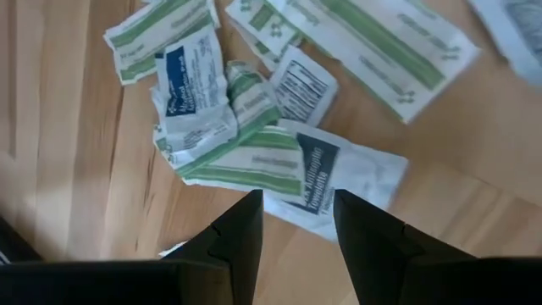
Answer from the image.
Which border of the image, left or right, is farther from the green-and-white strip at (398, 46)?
left
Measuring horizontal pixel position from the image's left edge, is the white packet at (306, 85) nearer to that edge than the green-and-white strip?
yes
